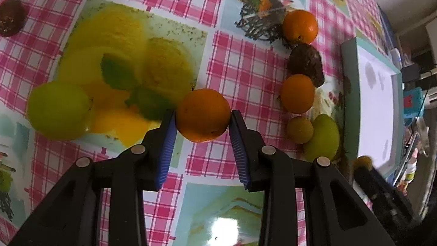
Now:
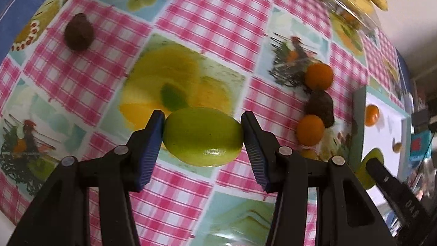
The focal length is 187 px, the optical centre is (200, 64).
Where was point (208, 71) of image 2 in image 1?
[157, 30]
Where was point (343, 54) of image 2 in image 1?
[324, 3]
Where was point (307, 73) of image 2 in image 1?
[284, 24]
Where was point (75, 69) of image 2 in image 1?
[11, 59]
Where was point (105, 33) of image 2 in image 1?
[38, 9]
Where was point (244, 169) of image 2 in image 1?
[220, 151]
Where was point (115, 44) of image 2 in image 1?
[48, 19]
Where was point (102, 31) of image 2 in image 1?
[35, 8]
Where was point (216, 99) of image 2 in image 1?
[171, 65]
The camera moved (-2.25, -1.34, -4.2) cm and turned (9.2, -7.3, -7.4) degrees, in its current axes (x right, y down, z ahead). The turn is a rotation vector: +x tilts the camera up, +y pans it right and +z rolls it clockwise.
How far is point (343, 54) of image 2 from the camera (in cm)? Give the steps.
Match in image 1: (324, 3)
Lens distortion: too large to triangulate
Estimated depth: about 25.9 cm
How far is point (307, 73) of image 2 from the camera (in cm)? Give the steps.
Match in image 1: (284, 24)
Lens distortion: too large to triangulate
Estimated depth: about 21.1 cm
